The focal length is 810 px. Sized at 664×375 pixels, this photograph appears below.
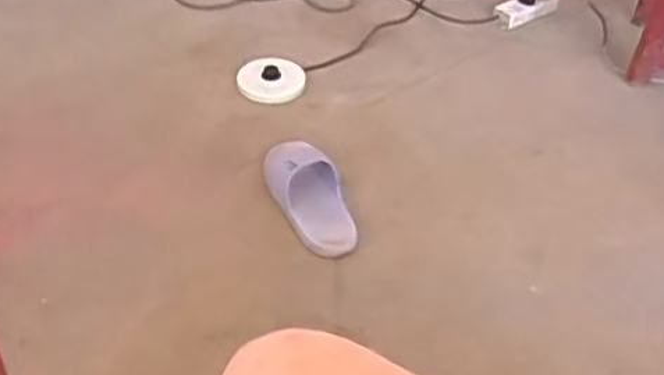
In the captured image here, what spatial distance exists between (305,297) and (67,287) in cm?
33.3

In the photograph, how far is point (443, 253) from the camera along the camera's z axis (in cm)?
121.3

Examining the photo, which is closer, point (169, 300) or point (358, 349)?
point (358, 349)

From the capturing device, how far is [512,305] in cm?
114.8

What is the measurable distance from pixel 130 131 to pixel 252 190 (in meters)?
0.240

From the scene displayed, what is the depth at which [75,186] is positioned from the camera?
1247mm

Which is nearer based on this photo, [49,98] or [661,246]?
[661,246]

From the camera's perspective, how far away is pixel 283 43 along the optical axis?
1584 mm

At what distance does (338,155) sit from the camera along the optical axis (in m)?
1.339

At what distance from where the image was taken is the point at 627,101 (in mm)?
1493

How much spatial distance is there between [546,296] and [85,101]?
0.803 metres

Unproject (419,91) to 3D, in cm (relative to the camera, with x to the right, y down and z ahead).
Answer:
(15.5, -17.0, 144.7)

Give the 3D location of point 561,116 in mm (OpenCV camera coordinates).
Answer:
(400, -124, 1432)

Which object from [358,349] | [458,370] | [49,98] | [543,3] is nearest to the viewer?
[358,349]

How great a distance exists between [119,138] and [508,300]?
665 mm

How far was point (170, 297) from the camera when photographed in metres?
1.130

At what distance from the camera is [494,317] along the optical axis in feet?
3.715

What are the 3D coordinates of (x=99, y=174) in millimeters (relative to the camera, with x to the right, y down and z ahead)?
(-366, -20, 1269)

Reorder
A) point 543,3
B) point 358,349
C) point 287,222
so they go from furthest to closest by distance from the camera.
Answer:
point 543,3 > point 287,222 > point 358,349

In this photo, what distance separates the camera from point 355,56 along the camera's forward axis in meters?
1.516

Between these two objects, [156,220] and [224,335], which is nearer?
[224,335]

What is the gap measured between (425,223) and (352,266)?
15.0 cm

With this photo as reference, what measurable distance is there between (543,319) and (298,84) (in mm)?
613
